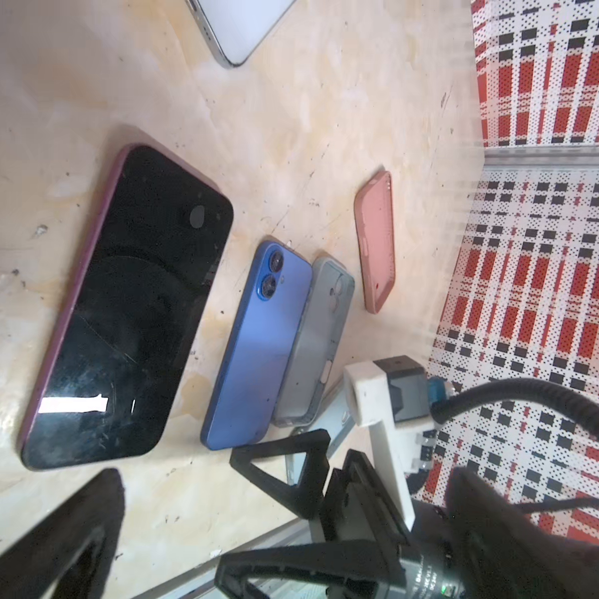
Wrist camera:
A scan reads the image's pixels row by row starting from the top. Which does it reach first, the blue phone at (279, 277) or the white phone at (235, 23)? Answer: the white phone
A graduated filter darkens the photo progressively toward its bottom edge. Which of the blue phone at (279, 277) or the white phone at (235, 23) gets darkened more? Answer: the blue phone
